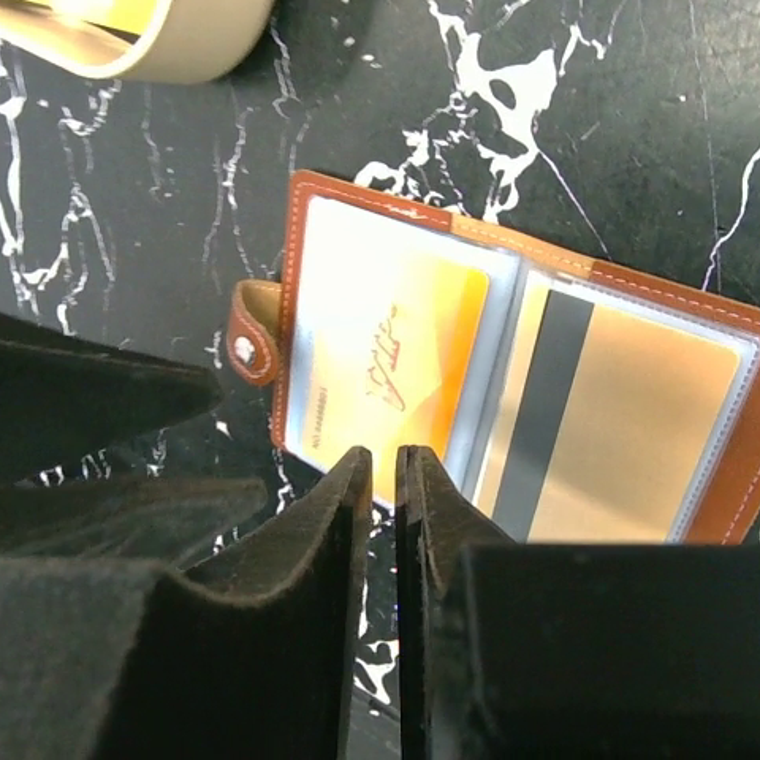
| fingertip advance needed to reach the card holder @ (618,404) (cm) | 1.6 |
| lateral correction for the card holder @ (618,404) (cm) | 6.1 right |
